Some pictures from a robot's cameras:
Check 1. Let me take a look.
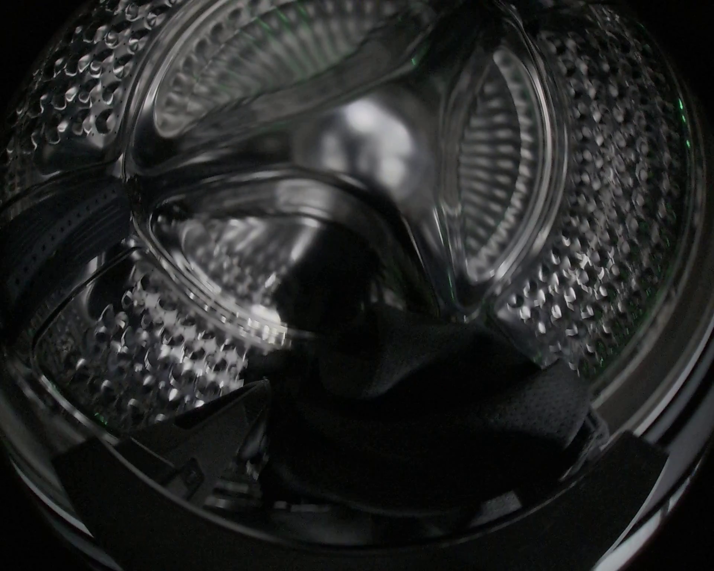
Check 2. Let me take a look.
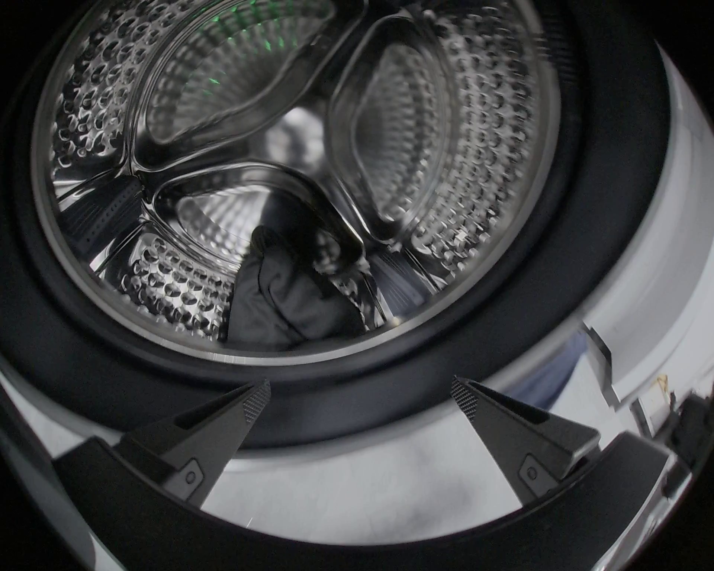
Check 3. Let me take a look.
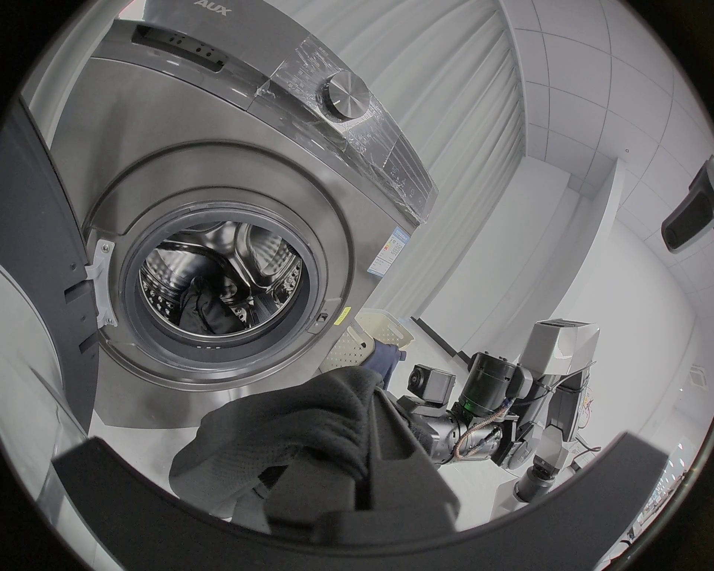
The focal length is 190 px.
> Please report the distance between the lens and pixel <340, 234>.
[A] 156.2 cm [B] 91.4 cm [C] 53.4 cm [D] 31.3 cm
[D]
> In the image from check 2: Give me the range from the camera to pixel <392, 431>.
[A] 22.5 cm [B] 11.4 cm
[B]
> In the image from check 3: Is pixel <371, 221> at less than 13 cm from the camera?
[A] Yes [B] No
[B]
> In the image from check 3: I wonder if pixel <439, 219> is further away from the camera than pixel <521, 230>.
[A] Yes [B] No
[B]
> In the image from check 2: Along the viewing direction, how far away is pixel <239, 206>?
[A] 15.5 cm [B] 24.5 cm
[B]
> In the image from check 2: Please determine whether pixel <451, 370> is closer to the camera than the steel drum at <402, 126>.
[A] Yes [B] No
[A]
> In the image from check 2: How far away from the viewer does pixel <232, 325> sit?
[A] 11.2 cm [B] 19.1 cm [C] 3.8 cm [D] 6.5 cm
[B]
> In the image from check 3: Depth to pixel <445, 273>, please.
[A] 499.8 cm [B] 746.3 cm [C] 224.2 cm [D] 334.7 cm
[C]
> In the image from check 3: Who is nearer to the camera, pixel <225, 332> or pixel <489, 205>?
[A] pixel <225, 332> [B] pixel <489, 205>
[A]
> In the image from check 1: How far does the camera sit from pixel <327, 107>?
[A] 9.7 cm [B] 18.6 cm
[A]
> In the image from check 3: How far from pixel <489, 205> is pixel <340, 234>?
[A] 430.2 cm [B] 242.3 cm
[B]
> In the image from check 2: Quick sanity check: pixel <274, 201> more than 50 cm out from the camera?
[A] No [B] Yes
[A]
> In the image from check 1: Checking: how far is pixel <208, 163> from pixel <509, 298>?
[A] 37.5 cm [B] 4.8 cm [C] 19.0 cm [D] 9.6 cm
[A]
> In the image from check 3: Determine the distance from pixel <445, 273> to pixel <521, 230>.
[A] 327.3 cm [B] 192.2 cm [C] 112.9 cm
[C]
